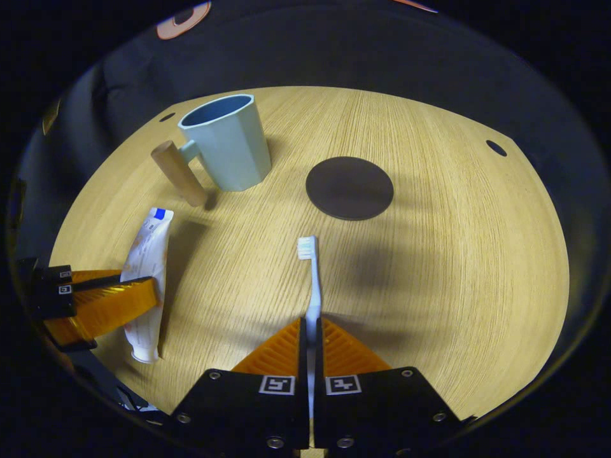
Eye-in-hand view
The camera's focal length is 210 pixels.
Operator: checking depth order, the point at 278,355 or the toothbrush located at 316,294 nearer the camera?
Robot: the point at 278,355
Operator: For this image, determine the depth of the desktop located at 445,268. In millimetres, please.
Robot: approx. 142 millimetres
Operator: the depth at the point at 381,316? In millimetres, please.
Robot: approx. 130 millimetres
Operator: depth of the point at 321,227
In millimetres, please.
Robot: approx. 171 millimetres
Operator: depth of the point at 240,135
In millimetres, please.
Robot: approx. 149 millimetres
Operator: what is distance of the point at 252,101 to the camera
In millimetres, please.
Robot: approx. 139 millimetres
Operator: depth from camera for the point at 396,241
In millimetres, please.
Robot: approx. 159 millimetres
